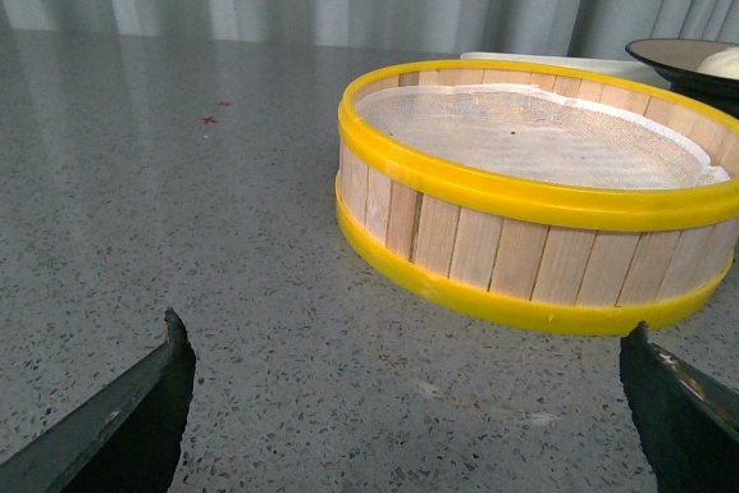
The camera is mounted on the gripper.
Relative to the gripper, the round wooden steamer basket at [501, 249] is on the right.
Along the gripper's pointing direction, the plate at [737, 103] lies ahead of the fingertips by thirty centimetres.
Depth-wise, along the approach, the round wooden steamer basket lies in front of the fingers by ten centimetres.
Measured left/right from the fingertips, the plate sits twenty-eight centimetres right.
